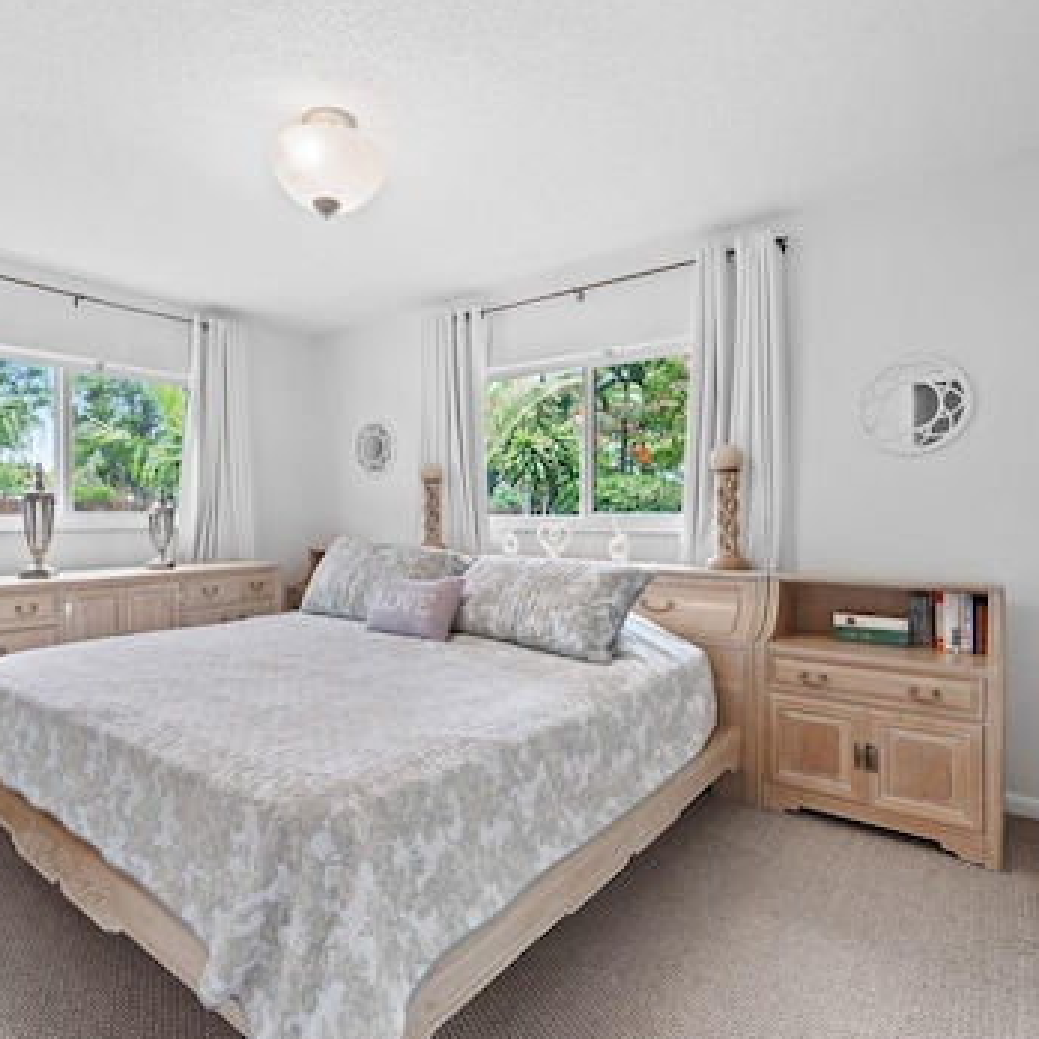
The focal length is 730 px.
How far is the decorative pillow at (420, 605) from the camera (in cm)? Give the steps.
Edge pixels: (366, 606), (460, 605)
True span ≈ 39.0 cm
Apparent span = √((460 - 366)² + (606 - 605)²) = 94 px
Distance from the camera = focal length × true span / apparent span = 730 × 39.0 / 94 = 302.9 cm
